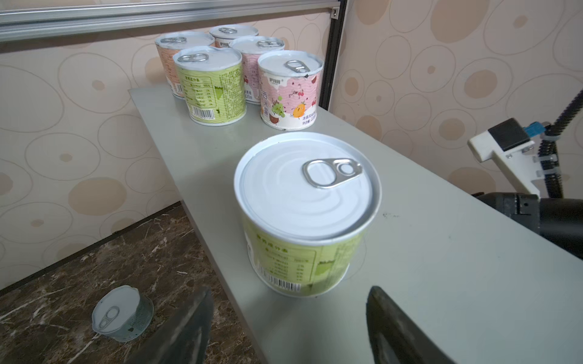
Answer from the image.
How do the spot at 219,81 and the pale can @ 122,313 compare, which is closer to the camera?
The spot at 219,81.
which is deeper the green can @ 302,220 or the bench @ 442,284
The bench.
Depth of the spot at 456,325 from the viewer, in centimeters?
About 11.6 cm.
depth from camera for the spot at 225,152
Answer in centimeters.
About 21.6 cm.
